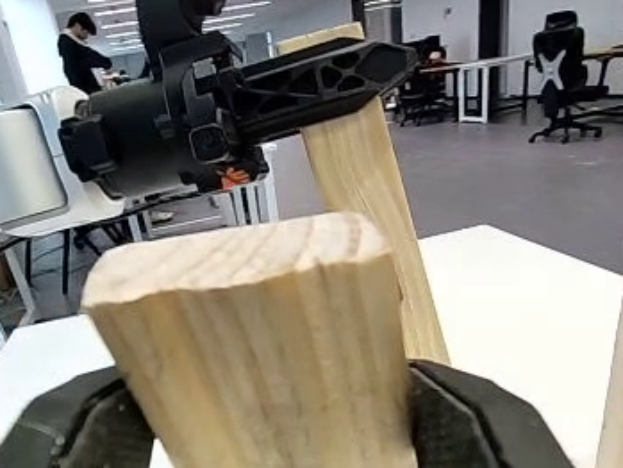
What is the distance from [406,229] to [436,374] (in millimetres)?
162

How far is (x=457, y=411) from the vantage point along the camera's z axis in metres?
0.074

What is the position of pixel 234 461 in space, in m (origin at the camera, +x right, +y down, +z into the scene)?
(-0.013, 0.039, 0.087)

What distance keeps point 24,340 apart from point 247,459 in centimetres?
67.1

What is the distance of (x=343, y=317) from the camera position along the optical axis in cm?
8.2

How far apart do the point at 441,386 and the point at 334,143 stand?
0.560 ft

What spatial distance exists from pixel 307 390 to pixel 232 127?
0.166 m

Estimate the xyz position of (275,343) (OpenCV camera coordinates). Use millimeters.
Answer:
(-5, 17, 81)

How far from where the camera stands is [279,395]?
0.084m

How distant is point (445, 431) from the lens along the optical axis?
0.253 feet

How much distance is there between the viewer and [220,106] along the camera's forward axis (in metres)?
0.232

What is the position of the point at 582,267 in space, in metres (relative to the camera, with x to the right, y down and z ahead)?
(0.309, 0.040, 0.636)

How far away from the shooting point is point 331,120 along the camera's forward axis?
240 mm

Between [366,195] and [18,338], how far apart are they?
59.4 cm

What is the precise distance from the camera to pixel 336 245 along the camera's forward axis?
8.4 centimetres

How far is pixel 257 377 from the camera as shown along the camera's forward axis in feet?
0.272

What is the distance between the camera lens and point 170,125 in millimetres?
235
